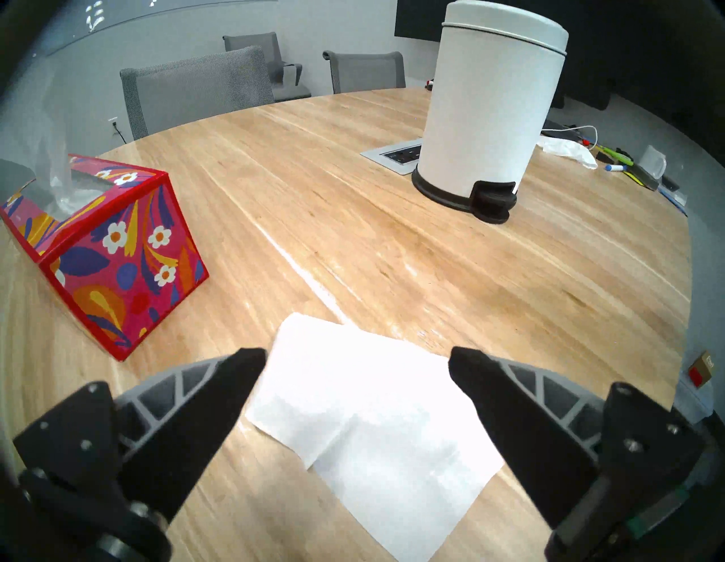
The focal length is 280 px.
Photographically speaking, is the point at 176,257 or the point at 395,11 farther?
the point at 395,11

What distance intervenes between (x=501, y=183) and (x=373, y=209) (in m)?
0.188

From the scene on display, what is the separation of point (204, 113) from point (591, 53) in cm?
127.0

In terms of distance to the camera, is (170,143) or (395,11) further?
(395,11)

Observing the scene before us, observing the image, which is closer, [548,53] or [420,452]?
[420,452]

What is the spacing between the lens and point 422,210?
1.325ft

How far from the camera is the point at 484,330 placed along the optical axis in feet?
0.852

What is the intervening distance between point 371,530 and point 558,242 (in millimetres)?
416

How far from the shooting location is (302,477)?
0.168m

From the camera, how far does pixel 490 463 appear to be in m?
0.177

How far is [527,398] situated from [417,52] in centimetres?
172.6

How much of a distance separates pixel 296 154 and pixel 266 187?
0.138 m

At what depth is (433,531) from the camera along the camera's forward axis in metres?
0.148

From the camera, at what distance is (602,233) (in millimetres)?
405

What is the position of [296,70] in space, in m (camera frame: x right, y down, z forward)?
(-0.508, -1.638, 1.968)

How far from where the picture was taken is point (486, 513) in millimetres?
155

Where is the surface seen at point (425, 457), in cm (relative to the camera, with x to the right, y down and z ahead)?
(4.5, 12.4, 17.9)

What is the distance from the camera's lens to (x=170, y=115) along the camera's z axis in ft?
2.298

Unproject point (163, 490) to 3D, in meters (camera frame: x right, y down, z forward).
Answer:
(-0.046, 0.049, 0.051)

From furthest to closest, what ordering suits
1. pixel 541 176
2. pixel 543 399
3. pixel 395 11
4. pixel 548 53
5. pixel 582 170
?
pixel 395 11 > pixel 582 170 > pixel 541 176 > pixel 548 53 > pixel 543 399

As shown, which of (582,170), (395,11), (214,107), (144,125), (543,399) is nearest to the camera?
(543,399)

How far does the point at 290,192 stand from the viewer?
0.416 meters

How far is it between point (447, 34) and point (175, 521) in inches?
21.59
